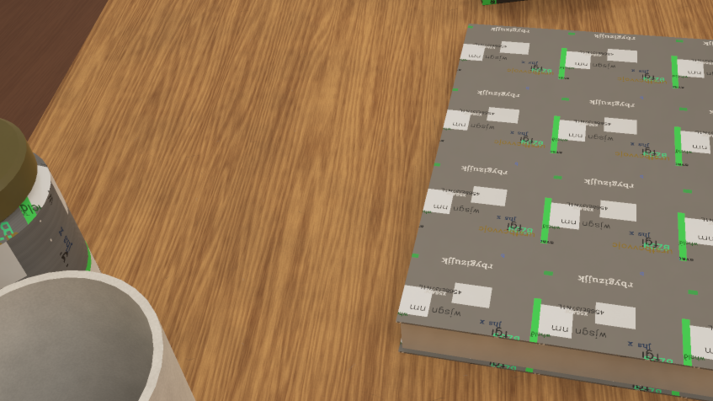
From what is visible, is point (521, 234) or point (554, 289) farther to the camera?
point (521, 234)

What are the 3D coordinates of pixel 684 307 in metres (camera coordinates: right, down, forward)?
(0.141, 0.046, 0.344)

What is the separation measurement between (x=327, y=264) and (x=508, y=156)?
109 mm

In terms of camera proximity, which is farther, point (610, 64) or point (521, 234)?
point (610, 64)

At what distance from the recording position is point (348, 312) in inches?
15.26

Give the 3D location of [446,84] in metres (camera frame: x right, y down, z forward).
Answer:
(0.056, -0.072, 0.499)

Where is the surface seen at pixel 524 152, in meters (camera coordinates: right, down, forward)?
(0.087, -0.025, 0.417)

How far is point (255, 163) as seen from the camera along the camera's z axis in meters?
0.464

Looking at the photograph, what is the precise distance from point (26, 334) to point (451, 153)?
22.8 centimetres

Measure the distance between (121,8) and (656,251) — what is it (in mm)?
417

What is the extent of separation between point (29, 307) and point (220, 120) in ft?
0.779

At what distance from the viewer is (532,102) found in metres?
0.443

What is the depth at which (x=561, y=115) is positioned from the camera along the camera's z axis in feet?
1.422

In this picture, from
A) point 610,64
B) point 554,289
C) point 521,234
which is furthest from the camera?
point 610,64

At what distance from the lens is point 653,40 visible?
471mm

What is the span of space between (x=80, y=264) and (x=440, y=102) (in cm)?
24.5

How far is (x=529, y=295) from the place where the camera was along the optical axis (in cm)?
35.5

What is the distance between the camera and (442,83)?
500mm

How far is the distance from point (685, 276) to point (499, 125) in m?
0.128

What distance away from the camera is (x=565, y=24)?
531 mm

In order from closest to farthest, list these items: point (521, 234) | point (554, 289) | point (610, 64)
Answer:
1. point (554, 289)
2. point (521, 234)
3. point (610, 64)

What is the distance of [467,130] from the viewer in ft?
1.416
